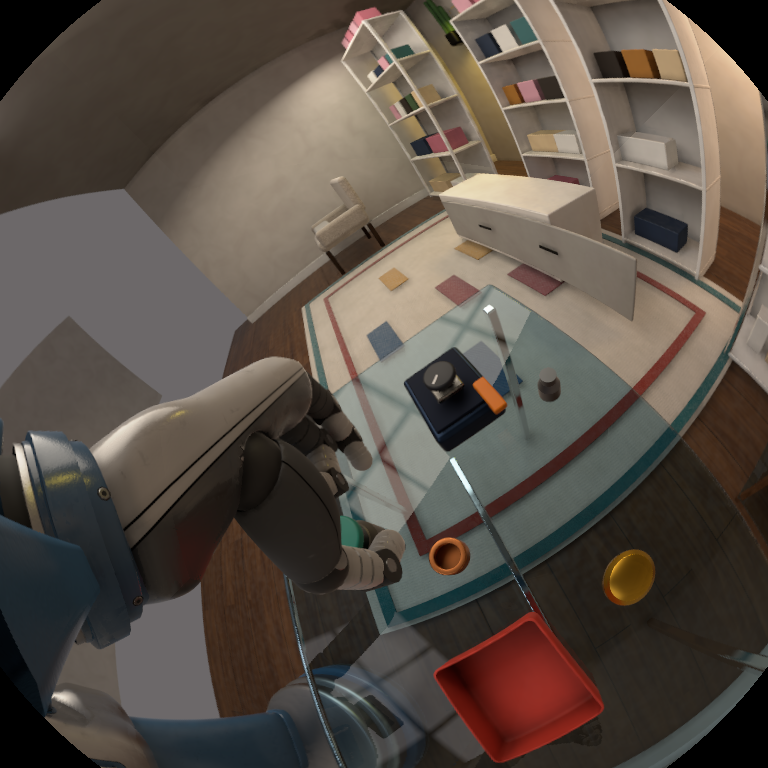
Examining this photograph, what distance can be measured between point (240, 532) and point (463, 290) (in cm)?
218.4

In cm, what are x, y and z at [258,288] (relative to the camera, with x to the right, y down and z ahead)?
(-183.1, -139.3, 376.2)

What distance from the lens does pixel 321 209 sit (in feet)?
11.03

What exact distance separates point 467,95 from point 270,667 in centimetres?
624.7

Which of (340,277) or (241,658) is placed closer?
(241,658)

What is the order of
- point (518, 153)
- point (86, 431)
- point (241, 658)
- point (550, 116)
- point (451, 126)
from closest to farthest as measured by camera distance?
point (241, 658), point (550, 116), point (451, 126), point (518, 153), point (86, 431)

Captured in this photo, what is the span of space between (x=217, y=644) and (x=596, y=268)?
2984mm

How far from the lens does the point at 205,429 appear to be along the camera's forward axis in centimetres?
7.8

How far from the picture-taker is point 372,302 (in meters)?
2.31

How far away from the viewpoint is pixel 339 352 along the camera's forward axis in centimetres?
211.7

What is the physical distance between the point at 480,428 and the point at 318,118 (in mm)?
4199

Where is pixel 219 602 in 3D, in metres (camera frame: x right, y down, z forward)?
(-1.082, 1.437, 1.281)

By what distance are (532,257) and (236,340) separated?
4058mm

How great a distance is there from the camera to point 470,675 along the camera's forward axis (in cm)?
20.8

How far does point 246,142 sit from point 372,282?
269.4cm

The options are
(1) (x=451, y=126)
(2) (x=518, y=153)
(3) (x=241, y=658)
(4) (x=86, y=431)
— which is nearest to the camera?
(3) (x=241, y=658)

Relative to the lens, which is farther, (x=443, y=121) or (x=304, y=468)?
(x=443, y=121)

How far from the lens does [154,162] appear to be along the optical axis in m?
2.07

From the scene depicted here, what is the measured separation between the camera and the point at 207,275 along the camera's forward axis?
132.33 inches

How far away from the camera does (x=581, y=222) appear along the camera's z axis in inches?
44.20

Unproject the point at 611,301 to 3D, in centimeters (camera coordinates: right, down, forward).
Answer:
(105.7, -38.3, 100.4)

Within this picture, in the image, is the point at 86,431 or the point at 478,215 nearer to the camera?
the point at 478,215

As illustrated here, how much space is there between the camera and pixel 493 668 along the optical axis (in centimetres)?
20.2
